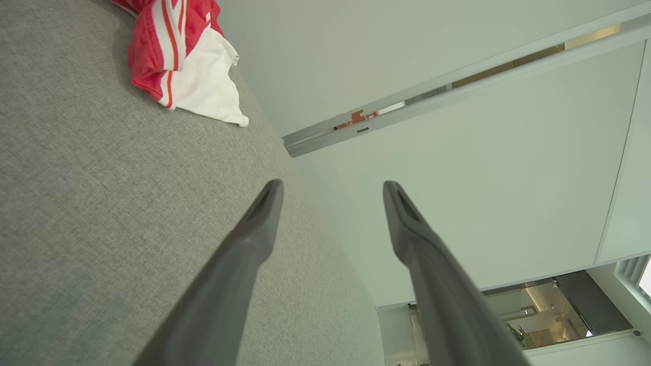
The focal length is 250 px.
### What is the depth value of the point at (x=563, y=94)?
0.636 m

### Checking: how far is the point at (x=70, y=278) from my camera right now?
0.125 m

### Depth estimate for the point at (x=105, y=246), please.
0.144 m

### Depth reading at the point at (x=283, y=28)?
0.611 m

